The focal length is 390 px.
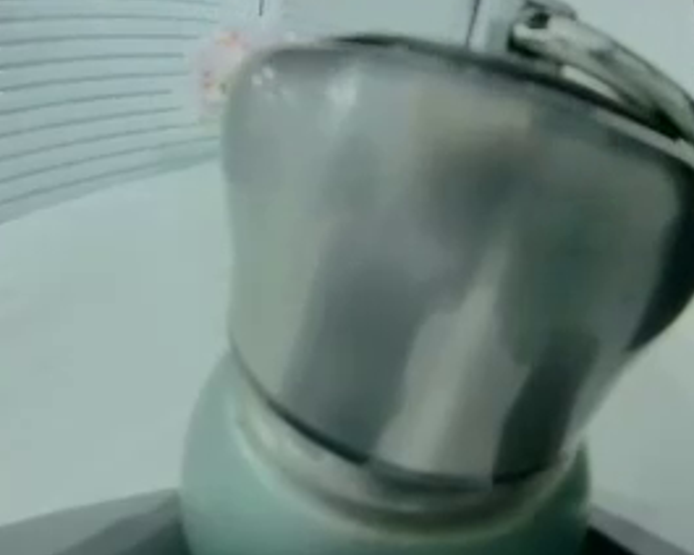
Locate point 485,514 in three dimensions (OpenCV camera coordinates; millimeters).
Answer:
(24, 42, 60)

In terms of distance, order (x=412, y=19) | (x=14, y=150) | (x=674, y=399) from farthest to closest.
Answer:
(x=412, y=19)
(x=14, y=150)
(x=674, y=399)

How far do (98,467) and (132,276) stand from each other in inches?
6.19

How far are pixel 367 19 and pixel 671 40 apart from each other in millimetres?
941

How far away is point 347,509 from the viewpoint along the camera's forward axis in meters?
0.060

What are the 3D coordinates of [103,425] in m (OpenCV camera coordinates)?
(-0.113, 0.066, 0.160)

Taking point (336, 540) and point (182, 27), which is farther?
point (182, 27)

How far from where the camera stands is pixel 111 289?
0.251m

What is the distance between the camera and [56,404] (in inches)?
6.48

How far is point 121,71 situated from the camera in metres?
0.397

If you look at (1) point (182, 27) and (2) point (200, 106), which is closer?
(2) point (200, 106)

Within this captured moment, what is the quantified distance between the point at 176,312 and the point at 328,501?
204mm

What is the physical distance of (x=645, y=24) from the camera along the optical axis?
0.881 metres

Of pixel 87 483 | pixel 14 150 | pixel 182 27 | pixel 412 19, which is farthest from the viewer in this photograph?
pixel 412 19

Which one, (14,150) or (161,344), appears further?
(14,150)

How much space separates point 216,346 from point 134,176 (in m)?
0.344

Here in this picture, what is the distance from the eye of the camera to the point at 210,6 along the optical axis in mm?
446

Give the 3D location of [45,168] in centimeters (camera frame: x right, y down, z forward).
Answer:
(-32.5, -12.0, 36.7)

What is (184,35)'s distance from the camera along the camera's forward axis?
0.437m

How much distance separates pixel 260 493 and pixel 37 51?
1.557ft

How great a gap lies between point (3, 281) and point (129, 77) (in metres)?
0.284

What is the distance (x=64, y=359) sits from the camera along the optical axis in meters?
0.191

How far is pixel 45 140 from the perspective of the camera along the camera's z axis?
0.358m
